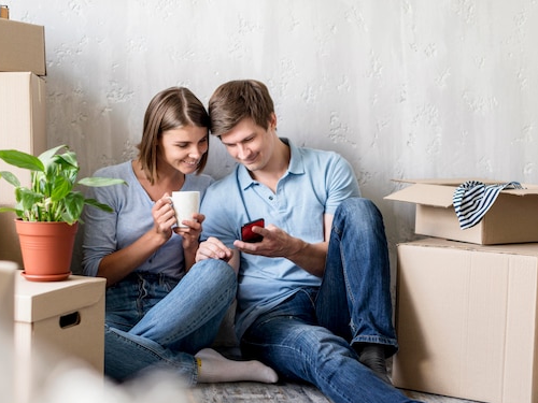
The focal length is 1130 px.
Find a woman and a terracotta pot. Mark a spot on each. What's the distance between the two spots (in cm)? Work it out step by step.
Woman: pixel (163, 255), depth ≈ 364.6 cm
Terracotta pot: pixel (46, 248), depth ≈ 294.3 cm
Gap across the image ≈ 26.0 cm
Depth gap = 364.6 - 294.3 = 70.3 cm
Straight-line distance = sqrt(gap across the image^2 + depth gap^2) = sqrt(26.0^2 + 70.3^2) = 75.0 cm
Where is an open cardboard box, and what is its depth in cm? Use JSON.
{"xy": [497, 219], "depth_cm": 339.1}
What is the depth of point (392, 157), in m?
3.969
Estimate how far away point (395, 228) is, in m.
4.000
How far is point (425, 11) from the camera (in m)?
3.917
